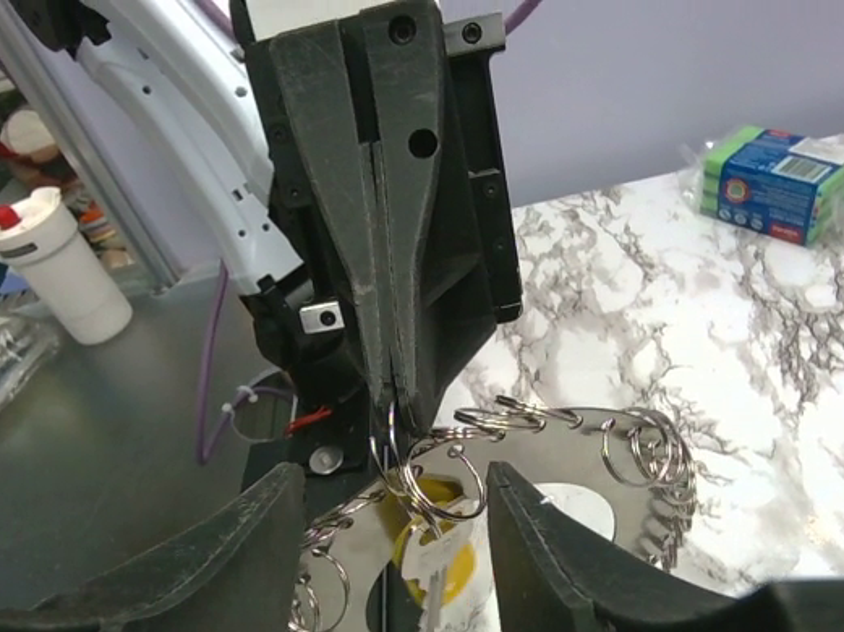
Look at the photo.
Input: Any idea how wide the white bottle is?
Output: About 76 millimeters.
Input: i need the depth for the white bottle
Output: Maybe 684 millimeters.
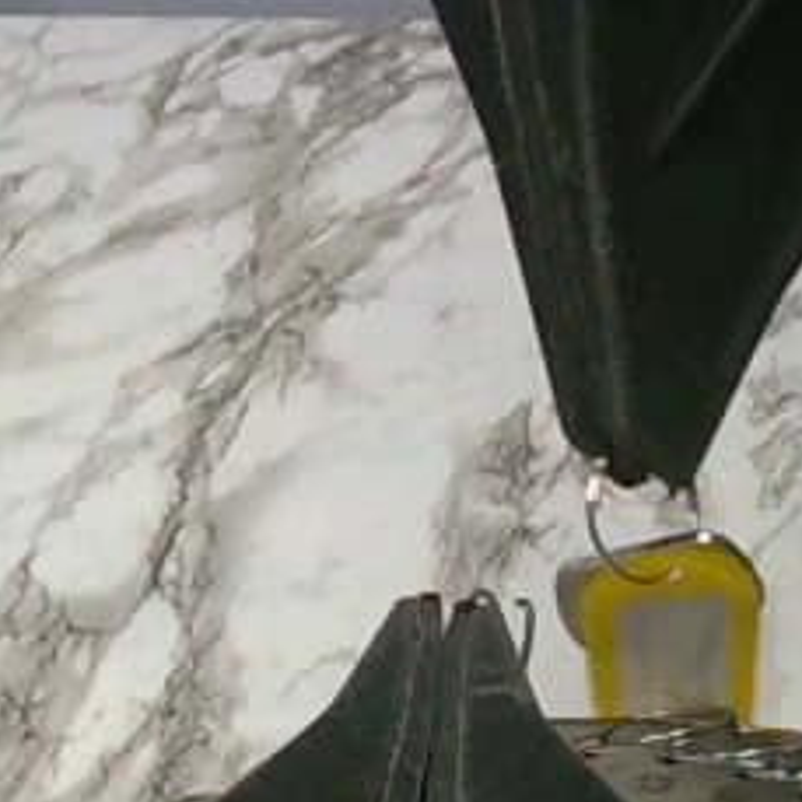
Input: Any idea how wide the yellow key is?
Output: About 25 millimeters.
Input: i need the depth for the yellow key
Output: Maybe 166 millimeters.
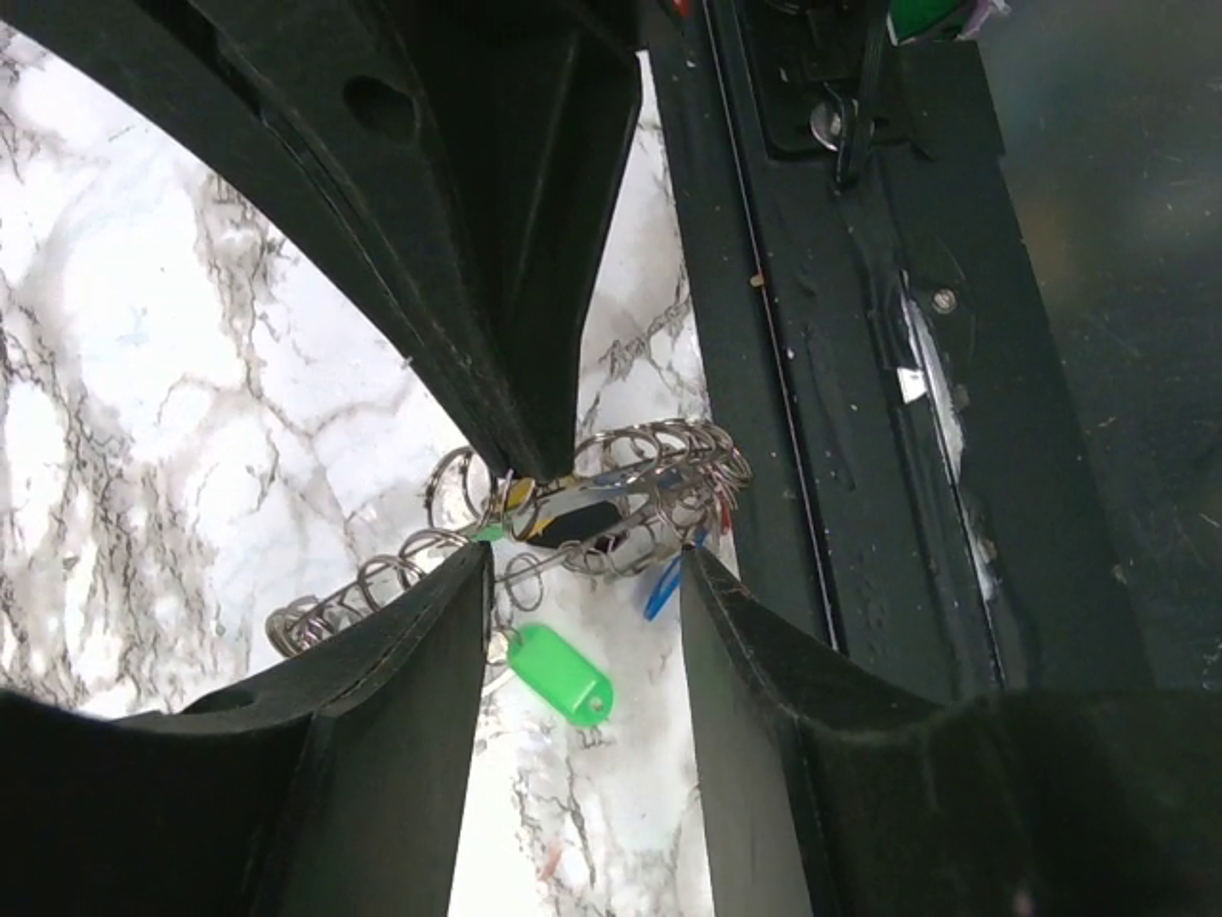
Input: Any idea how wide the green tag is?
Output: About 23 millimeters.
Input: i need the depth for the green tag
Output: Maybe 299 millimeters.
